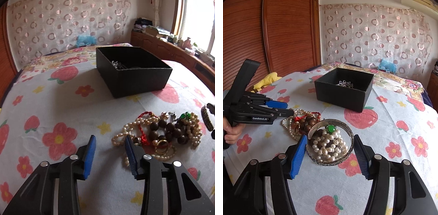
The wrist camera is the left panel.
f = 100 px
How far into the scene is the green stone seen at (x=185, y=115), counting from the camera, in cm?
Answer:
I'd estimate 13 centimeters.
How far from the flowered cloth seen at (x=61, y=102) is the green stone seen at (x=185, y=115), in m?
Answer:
Looks like 0.21 meters.
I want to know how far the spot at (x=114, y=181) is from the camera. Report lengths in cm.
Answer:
9 centimeters, roughly.
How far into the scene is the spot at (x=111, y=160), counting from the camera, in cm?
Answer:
Looks like 11 centimeters.
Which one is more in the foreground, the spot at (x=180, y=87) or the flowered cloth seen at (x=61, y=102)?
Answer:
The flowered cloth seen at (x=61, y=102).
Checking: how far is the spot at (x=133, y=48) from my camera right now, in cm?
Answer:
Depth: 23 centimeters.
